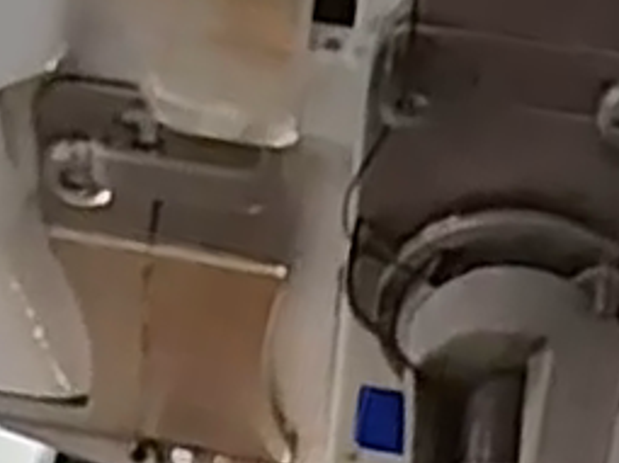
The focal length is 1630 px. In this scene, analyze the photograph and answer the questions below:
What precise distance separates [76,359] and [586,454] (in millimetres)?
82

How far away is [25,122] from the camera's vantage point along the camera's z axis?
17.9cm

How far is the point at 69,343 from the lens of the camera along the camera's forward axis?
208 mm

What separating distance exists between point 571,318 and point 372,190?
2.4cm

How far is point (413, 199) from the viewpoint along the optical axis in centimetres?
16.6

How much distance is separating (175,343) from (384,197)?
0.156 ft

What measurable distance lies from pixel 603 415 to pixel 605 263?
16 millimetres

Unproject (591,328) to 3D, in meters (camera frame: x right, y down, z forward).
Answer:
(0.027, 0.009, 0.156)

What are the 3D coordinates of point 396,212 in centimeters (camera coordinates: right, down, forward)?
(0.9, -0.2, 16.6)

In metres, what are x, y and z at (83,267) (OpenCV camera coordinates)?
(-0.027, 0.004, 0.195)

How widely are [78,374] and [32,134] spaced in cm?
4.4

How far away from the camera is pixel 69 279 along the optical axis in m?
0.197

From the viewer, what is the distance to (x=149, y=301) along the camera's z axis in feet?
0.647

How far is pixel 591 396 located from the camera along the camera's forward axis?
0.499ft

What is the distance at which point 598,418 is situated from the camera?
0.152 meters

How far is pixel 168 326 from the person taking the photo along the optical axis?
200 millimetres

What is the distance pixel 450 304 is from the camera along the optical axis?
161 millimetres
